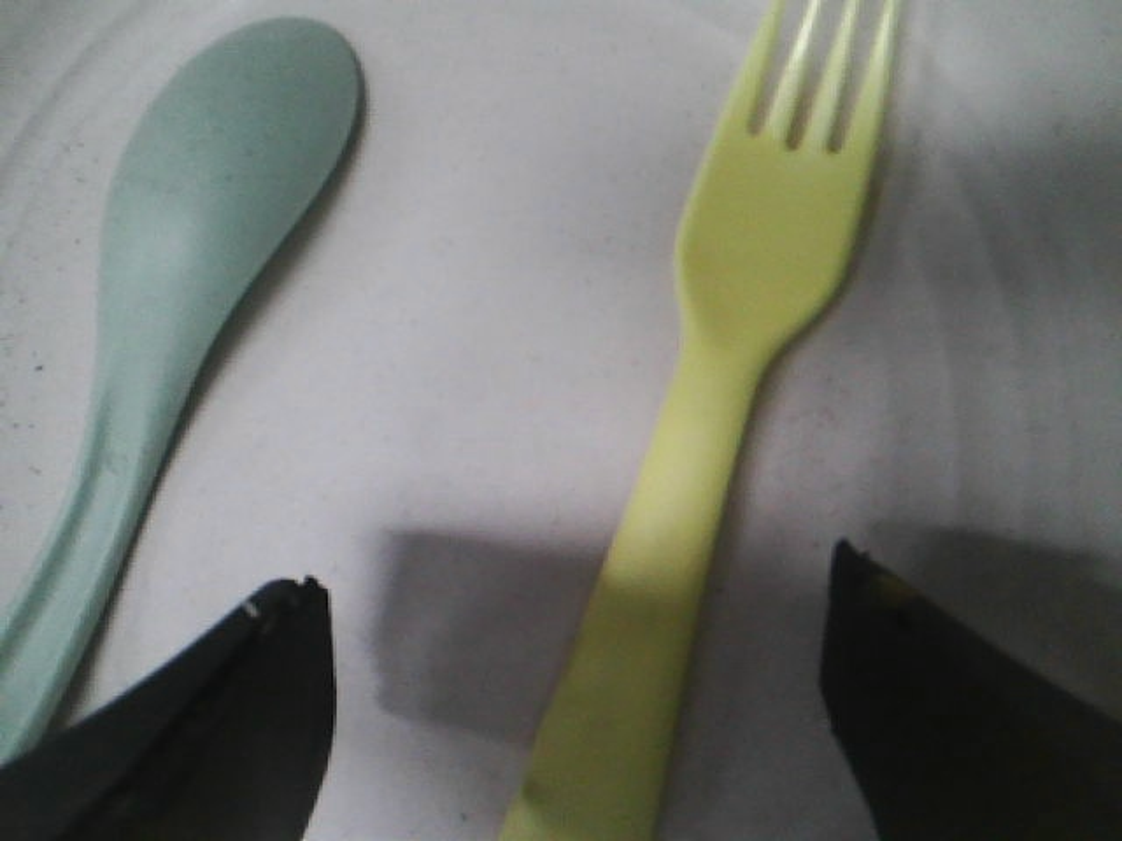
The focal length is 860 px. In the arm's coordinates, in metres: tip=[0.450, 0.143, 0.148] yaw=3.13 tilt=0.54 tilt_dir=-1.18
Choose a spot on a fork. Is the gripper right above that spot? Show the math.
Fork: at (774, 209)
Spot straight below the gripper: (601, 622)
Error right in the picture ≈ 0.029 m
Error up in the picture ≈ 0.062 m
Picture right, in the arm's axes = (cos(yaw), sin(yaw)) = (cos(3.13), sin(3.13)) = (-1.000, 0.012)
Picture up, in the arm's axes = (-sin(yaw), cos(yaw)) = (-0.012, -1.000)
Move = error right * picture right + error up * picture up = 0.029 * (-1.000, 0.012) + 0.062 * (-0.012, -1.000) = (-0.030, -0.062) m
Target = tip + move = (0.450, 0.143) + (-0.030, -0.062) = (0.420, 0.081) m
Distance to move = sqrt((-0.030)^2 + (-0.062)^2) = 0.069 m
Lined up (within 0.02 m)? 0.069 >= 0.02, so no
